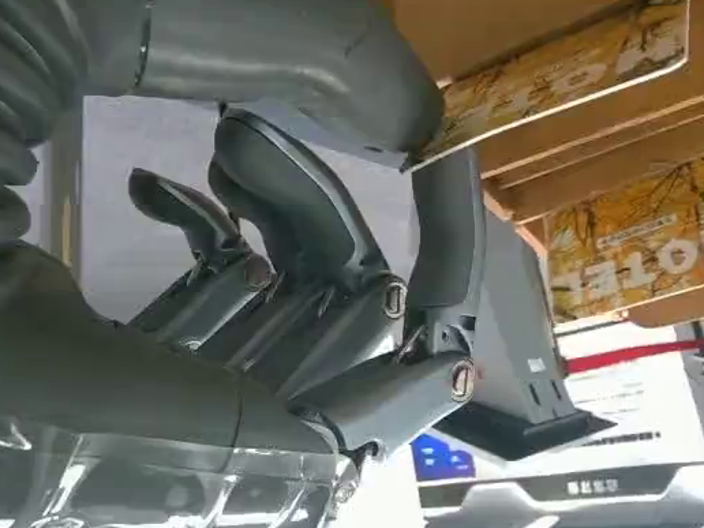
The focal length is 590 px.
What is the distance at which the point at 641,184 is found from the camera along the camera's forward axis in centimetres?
16.1

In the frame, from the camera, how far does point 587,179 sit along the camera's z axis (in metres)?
0.170

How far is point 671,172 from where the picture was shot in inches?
6.16

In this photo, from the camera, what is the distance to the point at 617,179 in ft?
0.541

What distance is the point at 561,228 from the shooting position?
17.4 centimetres

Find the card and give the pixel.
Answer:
(562, 64)

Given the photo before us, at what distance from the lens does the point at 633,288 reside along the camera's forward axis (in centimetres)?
14.9

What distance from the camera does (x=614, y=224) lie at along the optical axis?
0.530ft

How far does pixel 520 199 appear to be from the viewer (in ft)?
0.599
